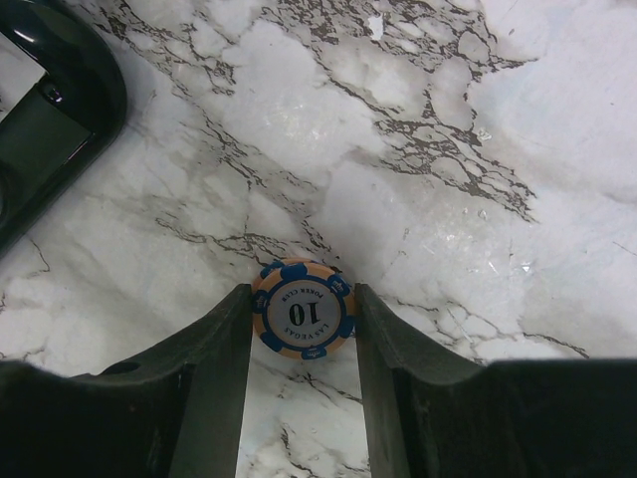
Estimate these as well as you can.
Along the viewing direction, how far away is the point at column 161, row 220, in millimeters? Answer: 153 mm
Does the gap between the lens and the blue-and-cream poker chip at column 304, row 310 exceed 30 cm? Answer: no
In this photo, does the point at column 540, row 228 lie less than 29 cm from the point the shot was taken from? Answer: yes
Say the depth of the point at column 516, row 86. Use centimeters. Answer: 14.0 cm
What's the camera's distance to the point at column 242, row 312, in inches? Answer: 4.7 in
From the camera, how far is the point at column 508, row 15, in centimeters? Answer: 13.6 cm
